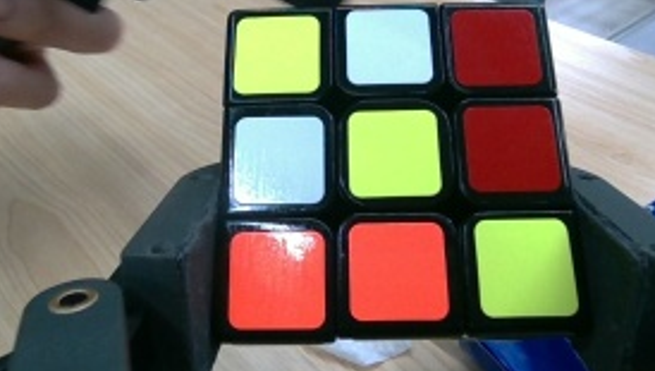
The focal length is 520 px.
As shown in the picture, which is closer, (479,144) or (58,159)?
(479,144)

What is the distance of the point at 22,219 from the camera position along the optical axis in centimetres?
24.2

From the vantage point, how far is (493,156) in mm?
83

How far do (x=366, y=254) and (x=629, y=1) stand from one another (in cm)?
317.9

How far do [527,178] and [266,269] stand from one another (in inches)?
1.72

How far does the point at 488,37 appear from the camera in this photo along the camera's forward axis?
0.087 meters

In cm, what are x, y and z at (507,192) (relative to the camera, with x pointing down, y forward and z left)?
(0.1, 8.2, -2.9)

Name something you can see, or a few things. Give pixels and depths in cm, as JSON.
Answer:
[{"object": "cube", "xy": [398, 168], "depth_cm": 8.4}]

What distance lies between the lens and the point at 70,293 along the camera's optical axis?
0.066 meters

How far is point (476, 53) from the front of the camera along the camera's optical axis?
8.7 cm

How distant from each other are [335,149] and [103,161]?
0.227 m

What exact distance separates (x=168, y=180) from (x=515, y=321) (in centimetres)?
22.1

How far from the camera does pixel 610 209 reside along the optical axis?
7.8 centimetres

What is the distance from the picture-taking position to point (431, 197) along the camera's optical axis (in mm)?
82

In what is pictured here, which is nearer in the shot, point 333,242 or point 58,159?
point 333,242

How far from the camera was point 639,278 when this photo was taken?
0.066m

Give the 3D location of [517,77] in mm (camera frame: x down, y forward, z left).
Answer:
(-18, 85, -32)

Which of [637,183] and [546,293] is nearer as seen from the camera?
[546,293]
